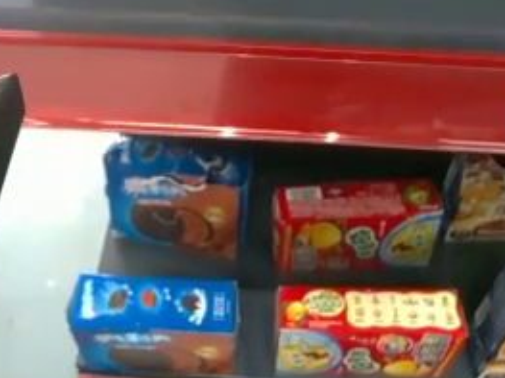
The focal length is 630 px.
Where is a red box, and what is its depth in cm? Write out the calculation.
Pixel: (356, 225)
Opposite edges: (275, 228), (440, 223)
Apparent span = √((440 − 275)² + (228 − 223)²) = 165 px
Real span ≈ 15.0 cm
Depth = focal length × real span / apparent span = 630 × 15.0 / 165 = 57.3 cm
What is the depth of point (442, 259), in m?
0.61
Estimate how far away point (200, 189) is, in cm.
57.9
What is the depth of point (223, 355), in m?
0.51
